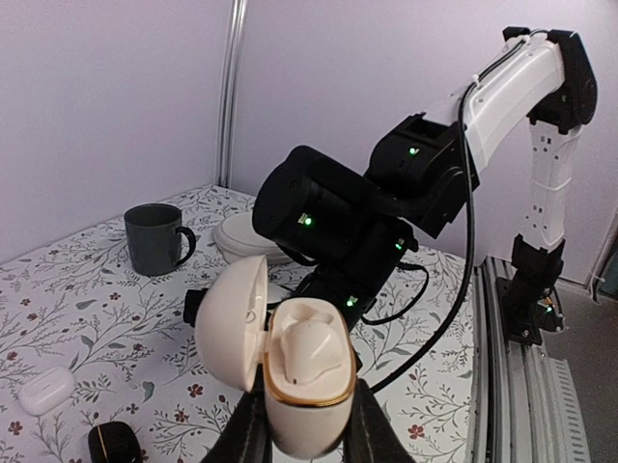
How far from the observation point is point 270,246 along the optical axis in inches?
21.69

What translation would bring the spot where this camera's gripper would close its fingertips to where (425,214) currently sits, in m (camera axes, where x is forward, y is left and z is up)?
(0.130, -0.084, 0.061)

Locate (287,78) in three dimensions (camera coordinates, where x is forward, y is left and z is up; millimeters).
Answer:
(766, 47, 371)

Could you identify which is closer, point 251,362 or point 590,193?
point 251,362

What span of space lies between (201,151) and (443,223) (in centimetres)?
73.9

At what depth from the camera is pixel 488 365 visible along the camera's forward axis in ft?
1.226

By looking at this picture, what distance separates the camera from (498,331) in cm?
43.3

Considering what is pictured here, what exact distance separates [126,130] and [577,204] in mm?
989

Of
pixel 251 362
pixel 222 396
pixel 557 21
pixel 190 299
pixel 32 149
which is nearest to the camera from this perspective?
pixel 251 362

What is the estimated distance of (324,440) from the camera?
2.52 inches

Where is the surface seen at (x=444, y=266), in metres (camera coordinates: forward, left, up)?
(0.618, -0.277, -0.080)

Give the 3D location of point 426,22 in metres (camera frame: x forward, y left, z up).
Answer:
(0.583, -0.258, 0.440)

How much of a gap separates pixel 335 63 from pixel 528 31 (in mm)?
503

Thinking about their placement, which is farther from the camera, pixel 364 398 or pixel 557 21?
pixel 557 21

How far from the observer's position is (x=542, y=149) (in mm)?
339

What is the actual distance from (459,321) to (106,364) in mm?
481

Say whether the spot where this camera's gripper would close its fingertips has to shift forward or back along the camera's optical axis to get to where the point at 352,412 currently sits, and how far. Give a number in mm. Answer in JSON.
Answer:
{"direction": "back", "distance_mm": 24}

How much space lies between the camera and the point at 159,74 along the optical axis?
0.621 meters

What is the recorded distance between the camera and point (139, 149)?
643 millimetres

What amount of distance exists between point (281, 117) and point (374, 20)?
0.334m

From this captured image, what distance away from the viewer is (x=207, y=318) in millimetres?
69

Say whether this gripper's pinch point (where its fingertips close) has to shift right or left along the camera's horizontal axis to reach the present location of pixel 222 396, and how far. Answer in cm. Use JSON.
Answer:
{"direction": "left", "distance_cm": 8.4}

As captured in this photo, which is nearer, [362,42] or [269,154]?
[362,42]

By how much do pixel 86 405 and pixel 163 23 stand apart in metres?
0.704

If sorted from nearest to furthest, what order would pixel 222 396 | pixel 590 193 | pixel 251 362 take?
pixel 251 362 < pixel 222 396 < pixel 590 193

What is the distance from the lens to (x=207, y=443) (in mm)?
242

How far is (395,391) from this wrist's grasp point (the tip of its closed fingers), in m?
0.284
